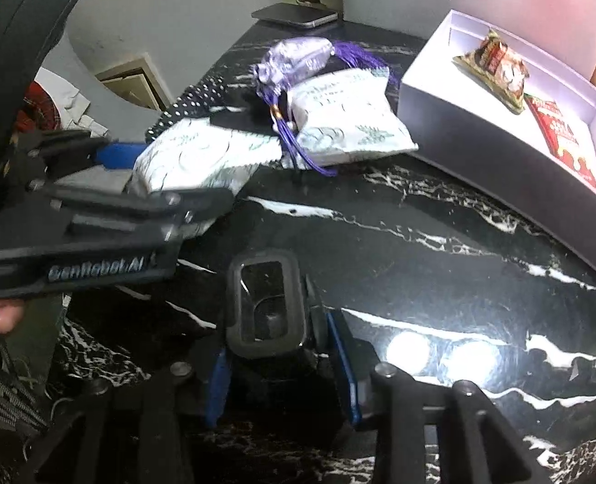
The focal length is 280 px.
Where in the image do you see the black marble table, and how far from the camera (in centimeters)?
(442, 244), 15.8 centimeters

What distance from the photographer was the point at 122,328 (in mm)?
151

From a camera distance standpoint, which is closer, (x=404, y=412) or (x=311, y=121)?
(x=404, y=412)

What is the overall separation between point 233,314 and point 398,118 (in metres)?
0.155

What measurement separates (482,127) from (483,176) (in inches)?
1.65

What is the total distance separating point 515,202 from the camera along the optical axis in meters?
0.153

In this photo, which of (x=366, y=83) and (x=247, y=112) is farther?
(x=247, y=112)

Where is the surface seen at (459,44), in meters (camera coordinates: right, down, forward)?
(0.202, -0.237, 0.235)

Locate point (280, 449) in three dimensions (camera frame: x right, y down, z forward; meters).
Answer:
(-0.008, 0.115, 0.123)

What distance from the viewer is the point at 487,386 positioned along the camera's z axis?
11.7 cm

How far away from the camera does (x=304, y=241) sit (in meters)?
0.169

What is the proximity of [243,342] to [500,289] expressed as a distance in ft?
0.503

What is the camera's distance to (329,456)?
0.393ft

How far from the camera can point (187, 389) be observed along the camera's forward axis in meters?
0.069

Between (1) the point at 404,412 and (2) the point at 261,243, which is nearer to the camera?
(1) the point at 404,412

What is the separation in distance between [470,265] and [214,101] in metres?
0.250

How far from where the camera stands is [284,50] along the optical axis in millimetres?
175

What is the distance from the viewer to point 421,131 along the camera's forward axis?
160 mm
